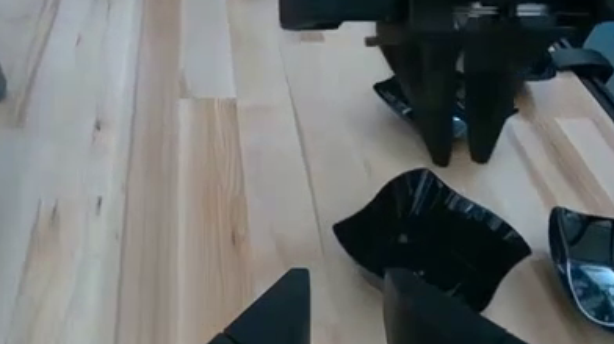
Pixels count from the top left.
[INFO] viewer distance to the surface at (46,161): 13.3 inches
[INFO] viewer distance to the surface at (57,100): 15.0 inches
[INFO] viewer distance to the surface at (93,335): 10.1 inches
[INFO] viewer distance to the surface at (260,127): 15.1 inches
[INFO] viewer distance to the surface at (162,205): 12.7 inches
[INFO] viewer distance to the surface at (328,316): 10.9 inches
